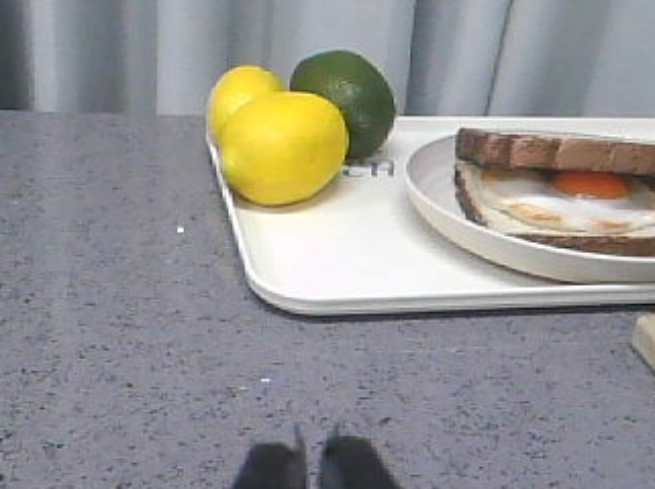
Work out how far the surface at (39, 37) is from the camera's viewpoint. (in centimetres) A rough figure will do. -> 72
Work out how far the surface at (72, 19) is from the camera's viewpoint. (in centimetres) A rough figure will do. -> 72
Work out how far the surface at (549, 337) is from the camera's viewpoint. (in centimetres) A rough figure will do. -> 48
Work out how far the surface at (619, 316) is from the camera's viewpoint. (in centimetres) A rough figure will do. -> 50
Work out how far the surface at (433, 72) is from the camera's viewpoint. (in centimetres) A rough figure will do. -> 78
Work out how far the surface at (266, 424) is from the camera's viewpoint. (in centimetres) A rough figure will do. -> 39
